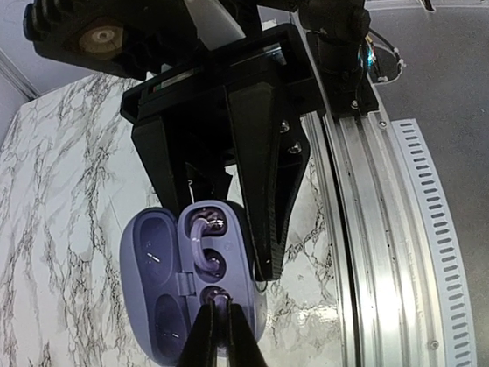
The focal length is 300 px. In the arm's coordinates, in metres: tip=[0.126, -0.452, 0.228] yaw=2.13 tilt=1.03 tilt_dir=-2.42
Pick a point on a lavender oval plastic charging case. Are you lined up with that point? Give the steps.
Lavender oval plastic charging case: at (165, 288)
Where the gripper would land if it went straight down: (278, 325)
Error right in the image ≈ -0.021 m
Error up in the image ≈ 0.011 m
Image right, in the arm's axes = (cos(yaw), sin(yaw)) = (cos(2.13), sin(2.13)) = (-0.531, 0.848)
Image up, in the arm's axes = (-sin(yaw), cos(yaw)) = (-0.848, -0.531)
Move = error right × image right + error up × image up = -0.021 × (-0.531, 0.848) + 0.011 × (-0.848, -0.531) = (0.002, -0.024) m
New position = tip + move = (0.126, -0.452) + (0.002, -0.024) = (0.128, -0.476) m
Distance to move = √(0.002² + (-0.024)²) = 0.024 m
Lined up (within 0.02 m)? 0.024 ≥ 0.02, so no
